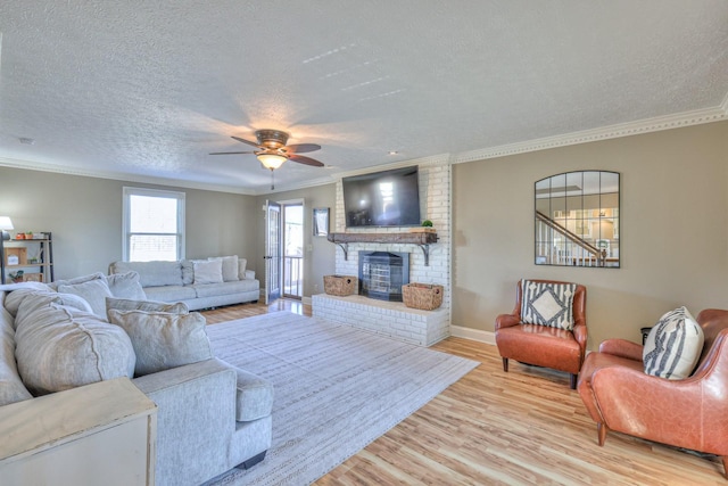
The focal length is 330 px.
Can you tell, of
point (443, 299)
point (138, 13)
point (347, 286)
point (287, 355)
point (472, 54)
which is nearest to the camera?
point (138, 13)

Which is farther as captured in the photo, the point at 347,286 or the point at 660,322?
the point at 347,286

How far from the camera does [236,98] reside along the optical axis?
8.73 ft

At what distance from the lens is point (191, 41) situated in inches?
75.4

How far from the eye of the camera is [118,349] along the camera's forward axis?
1387 millimetres

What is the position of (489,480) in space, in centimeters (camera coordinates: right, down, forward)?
(71, 134, 185)

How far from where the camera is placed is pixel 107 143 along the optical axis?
4020mm

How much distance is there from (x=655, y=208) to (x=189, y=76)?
4.24 meters

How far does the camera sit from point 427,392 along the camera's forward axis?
9.52 ft

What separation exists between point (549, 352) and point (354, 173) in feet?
12.5

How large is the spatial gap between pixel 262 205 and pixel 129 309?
6071 millimetres

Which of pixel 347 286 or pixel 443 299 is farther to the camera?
pixel 347 286

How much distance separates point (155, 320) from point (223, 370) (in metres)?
0.45

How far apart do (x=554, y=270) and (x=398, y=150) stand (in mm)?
2357

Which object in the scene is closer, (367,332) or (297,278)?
(367,332)

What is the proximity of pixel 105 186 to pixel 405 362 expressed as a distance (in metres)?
5.99

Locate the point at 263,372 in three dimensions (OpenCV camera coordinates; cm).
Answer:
(-100, 129, 326)

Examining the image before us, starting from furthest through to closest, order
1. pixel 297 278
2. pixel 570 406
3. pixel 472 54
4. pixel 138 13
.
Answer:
pixel 297 278 > pixel 570 406 > pixel 472 54 > pixel 138 13

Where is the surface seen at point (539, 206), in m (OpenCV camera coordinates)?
(2.05, -0.43, 3.83)

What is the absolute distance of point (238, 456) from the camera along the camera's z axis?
71.2 inches

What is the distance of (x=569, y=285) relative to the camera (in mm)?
3418

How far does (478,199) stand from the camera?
14.3 feet

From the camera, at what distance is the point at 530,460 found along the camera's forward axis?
2025mm
